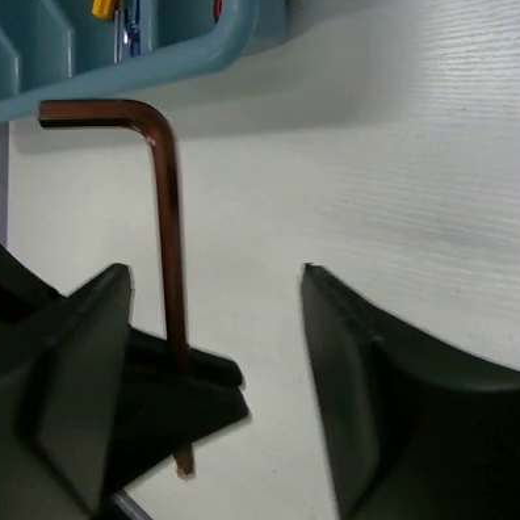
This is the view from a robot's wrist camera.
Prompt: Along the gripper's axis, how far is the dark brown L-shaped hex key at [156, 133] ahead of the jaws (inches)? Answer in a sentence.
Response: Measured along the approach axis, the fingertips are short of the dark brown L-shaped hex key at [156, 133] by 0.7 inches.

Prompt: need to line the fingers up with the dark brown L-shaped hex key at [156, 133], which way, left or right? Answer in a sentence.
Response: To line up with the dark brown L-shaped hex key at [156, 133], the gripper must shift left.

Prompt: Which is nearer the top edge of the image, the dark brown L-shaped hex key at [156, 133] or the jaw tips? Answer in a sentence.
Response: The dark brown L-shaped hex key at [156, 133] is closer to the top edge than the jaw tips.

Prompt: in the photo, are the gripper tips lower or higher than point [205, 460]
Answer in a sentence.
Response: In the photo, the gripper tips appear higher than point [205, 460].

